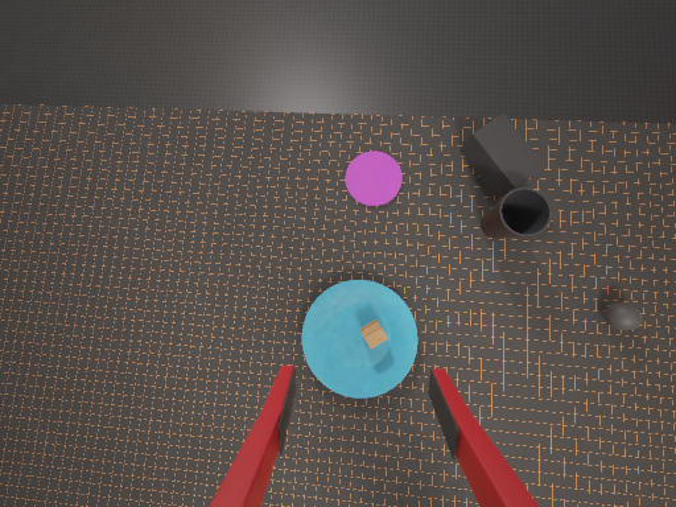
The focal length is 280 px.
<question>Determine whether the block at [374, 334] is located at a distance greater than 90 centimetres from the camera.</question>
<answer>no</answer>
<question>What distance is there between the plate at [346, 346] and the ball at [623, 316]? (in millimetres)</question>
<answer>399 millimetres</answer>
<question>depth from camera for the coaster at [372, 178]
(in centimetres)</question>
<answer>47.7 centimetres</answer>
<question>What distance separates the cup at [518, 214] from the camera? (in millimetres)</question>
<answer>434 millimetres</answer>
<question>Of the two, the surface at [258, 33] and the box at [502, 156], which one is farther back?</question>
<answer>the surface at [258, 33]</answer>
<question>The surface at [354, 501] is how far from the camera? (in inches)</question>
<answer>16.8 inches</answer>
